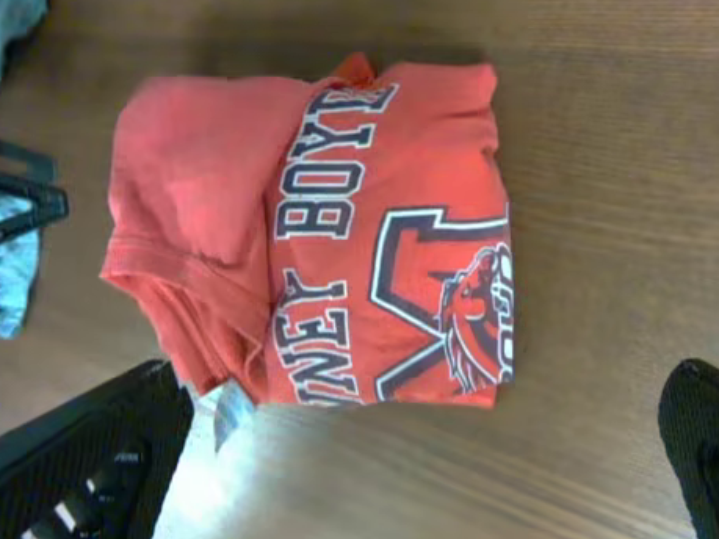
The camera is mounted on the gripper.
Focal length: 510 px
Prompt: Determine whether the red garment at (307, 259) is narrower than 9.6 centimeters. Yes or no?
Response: No.

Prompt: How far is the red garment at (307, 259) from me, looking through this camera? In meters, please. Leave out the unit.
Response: 0.258

